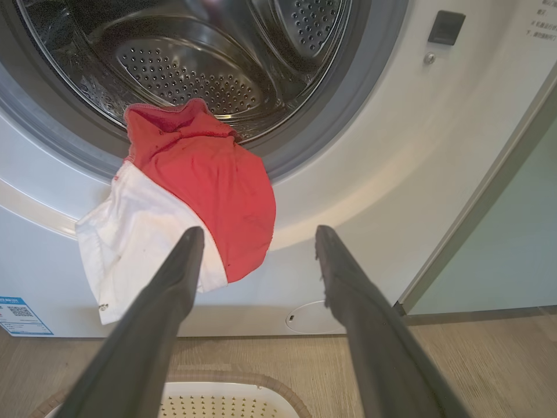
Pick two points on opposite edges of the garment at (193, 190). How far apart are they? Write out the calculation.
Real size ≈ 18.1 cm
Endpoints: (76, 228), (263, 168)
Apparent size = sqrt((263 - 76)^2 + (228 - 168)^2) = 196 px
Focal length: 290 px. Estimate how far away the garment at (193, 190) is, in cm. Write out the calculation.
Distance from the camera = focal length * real size / apparent size = 290 * 18.1 / 196 = 26.8 cm
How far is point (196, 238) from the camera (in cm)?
9.6
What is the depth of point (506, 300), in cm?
46.7
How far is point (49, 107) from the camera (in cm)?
23.8
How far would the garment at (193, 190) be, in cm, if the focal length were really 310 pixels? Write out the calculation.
Distance from the camera = focal length * real size / apparent size = 310 * 18.1 / 196 = 28.6 cm
